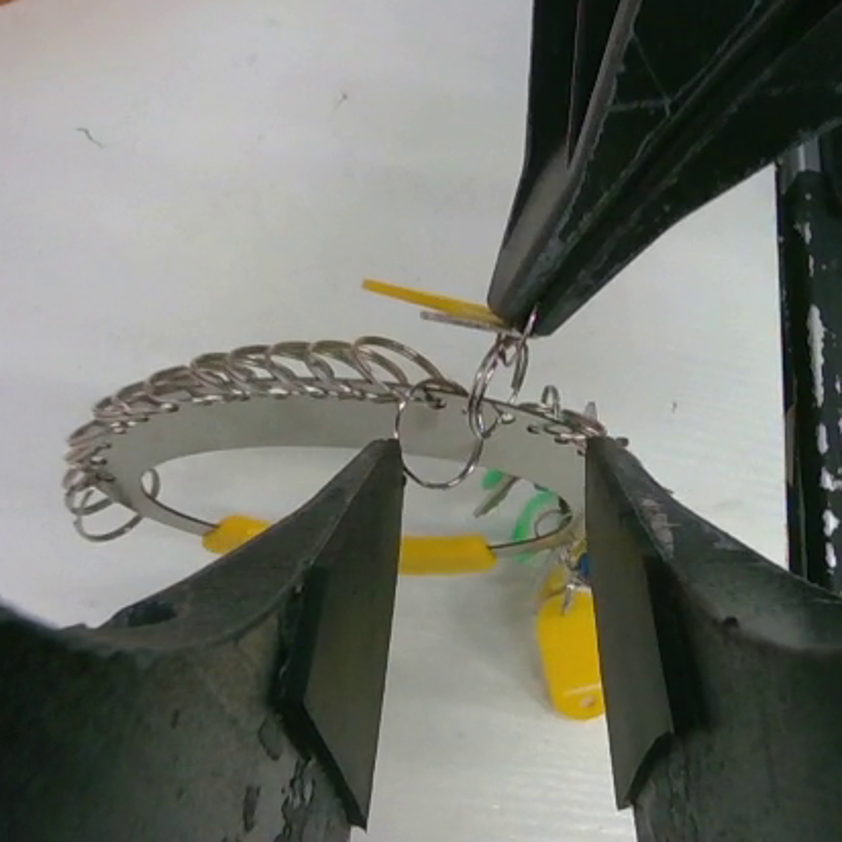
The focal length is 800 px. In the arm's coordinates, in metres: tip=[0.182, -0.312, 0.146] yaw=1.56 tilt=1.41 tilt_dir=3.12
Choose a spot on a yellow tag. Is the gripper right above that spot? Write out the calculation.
Yellow tag: pixel (565, 628)
Where the gripper would land: (473, 611)
Gap right in the image ≈ 0.028 m
Gap up in the image ≈ -0.009 m
Image right, in the arm's axes = (cos(yaw), sin(yaw)) = (cos(1.56), sin(1.56)) = (0.011, 1.000)
Image up, in the arm's axes = (-sin(yaw), cos(yaw)) = (-1.000, 0.011)
Move = gap right · image right + gap up · image up = 0.028 · (0.011, 1.000) + (-0.009) · (-1.000, 0.011) = (0.009, 0.028) m
Goal = tip + move = (0.182, -0.312) + (0.009, 0.028) = (0.191, -0.284) m
Distance to move = √(0.009² + 0.028²) = 0.029 m
Lined up (within 0.02 m)? 0.029 ≥ 0.02, so no
